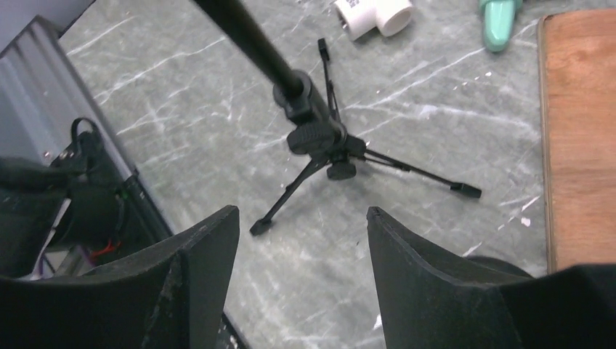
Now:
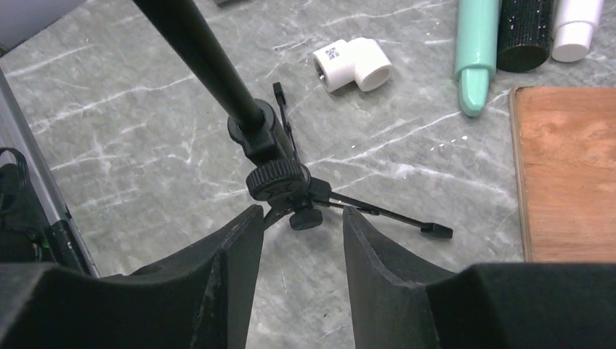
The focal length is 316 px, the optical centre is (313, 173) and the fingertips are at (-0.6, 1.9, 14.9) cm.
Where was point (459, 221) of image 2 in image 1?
[481, 155]
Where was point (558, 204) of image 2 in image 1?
[582, 133]
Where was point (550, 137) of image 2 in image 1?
[578, 65]
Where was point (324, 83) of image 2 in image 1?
[347, 32]
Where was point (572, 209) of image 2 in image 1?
[596, 137]
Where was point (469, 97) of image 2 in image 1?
[492, 32]
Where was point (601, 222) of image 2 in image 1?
out of view
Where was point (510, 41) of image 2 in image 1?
out of view
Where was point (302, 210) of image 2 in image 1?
[338, 163]
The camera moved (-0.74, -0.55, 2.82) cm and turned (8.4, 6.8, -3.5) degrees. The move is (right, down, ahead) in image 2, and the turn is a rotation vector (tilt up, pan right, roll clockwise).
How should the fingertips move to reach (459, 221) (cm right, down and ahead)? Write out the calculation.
Match in image 1: (481, 155)
Lens distortion: small
Without the rotation = (481, 155) rotated by (-8.4, -6.8, 3.5) degrees = (436, 210)
Parallax in x = 436 − 459 = -23 px
Pixels from centre = 436 − 313 = 123 px
Depth = (focal length × move right − pixels from centre × move ahead) ÷ parallax = (316 × (-0.74) − 123 × 2.82) ÷ (-23) = (-233.84 − 346.86) ÷ (-23) = -580.7 ÷ (-23) = 25.2 cm
Right of the camera = (x − centre x) × depth ÷ focal length = (459 − 313) × 25.2 ÷ 316 = 11.6 cm
Down from the camera = (y − centre y) × depth ÷ focal length = (221 − 173) × 25.2 ÷ 316 = 3.8 cm
From the fingertips = (right, down, depth) − fingertips = (11.6, 3.8, 25.2) − (-0.6, 1.9, 14.9) = (12.2, 1.9, 10.3) cm
If I closed now, would that point be between the fingertips? no
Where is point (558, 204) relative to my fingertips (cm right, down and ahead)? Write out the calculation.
Match in image 1: (582, 133)
Lens distortion: small
Without the rotation = (582, 133) rotated by (-8.4, -6.8, 3.5) degrees = (523, 195)
Parallax in x = 523 − 558 = -35 px
Pixels from centre = 523 − 313 = 210 px
Depth = (focal length × move right − pixels from centre × move ahead) ÷ parallax = (316 × (-0.74) − 210 × 2.82) ÷ (-35) = (-233.84 − 592.2) ÷ (-35) = -826.04 ÷ (-35) = 23.6 cm
Right of the camera ≈ 18.5 cm
Down from the camera ≈ 2.4 cm
From the fingertips = (right, down, depth) − fingertips = (18.5, 2.4, 23.6) − (-0.6, 1.9, 14.9) = (19.1, 0.5, 8.7) cm
If I closed now, would that point be between the fingertips? no
